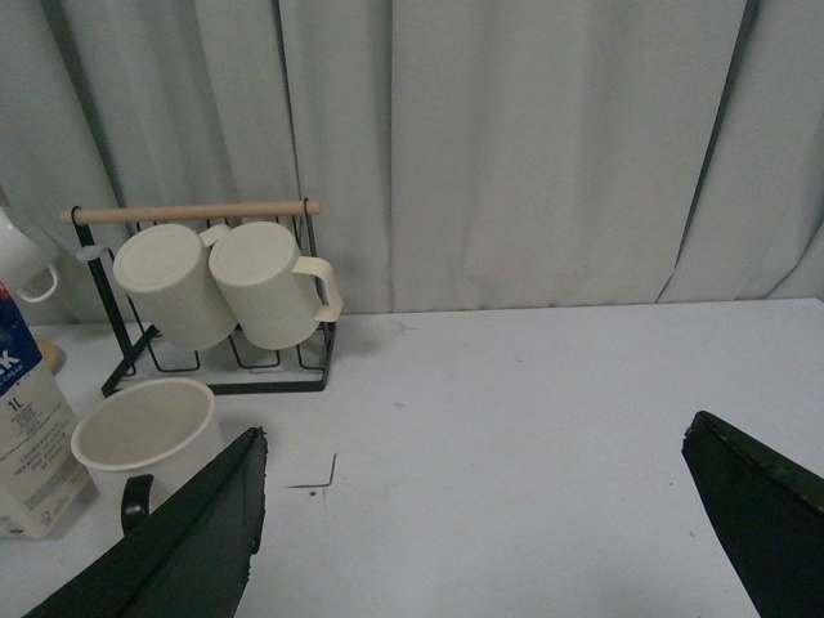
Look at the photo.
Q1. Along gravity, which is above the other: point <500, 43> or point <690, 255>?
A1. Point <500, 43>.

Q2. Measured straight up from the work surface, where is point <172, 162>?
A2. Approx. 204 mm.

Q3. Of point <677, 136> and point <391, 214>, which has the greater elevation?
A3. Point <677, 136>.

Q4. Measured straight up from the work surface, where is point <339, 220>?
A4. Approx. 134 mm.

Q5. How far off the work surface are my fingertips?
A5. Approx. 261 mm.

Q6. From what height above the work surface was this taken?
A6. Approx. 333 mm.

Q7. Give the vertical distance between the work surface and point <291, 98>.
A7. Approx. 264 mm.

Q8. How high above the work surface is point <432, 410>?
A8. Approx. 0 mm.

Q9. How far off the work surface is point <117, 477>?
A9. Approx. 89 mm.

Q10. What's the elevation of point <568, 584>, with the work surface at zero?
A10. Approx. 0 mm.

